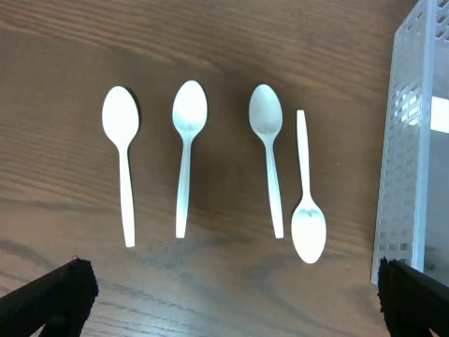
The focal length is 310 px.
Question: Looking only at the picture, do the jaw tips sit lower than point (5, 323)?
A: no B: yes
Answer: A

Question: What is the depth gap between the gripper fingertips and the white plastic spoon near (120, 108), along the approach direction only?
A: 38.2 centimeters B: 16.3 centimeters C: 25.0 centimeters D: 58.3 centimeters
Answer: C

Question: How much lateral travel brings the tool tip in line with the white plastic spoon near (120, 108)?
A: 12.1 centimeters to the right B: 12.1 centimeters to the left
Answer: B

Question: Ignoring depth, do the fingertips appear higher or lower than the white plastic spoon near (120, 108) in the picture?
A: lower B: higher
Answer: A

